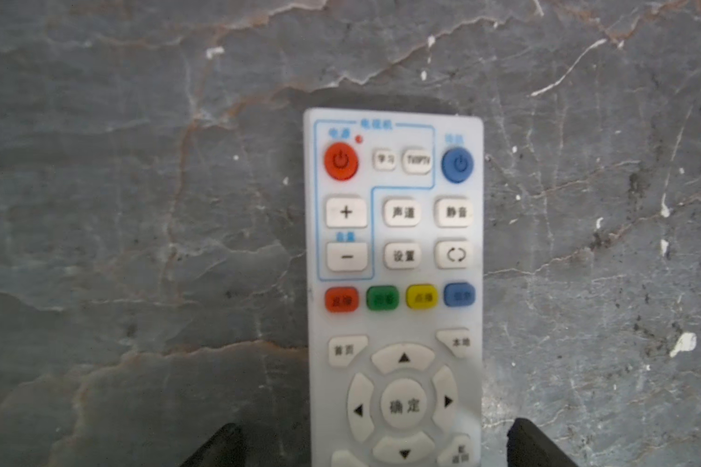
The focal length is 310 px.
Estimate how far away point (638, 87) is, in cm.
11.1
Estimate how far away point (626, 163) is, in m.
0.112
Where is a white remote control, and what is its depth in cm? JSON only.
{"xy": [393, 168], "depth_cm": 8.1}
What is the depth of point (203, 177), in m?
0.090
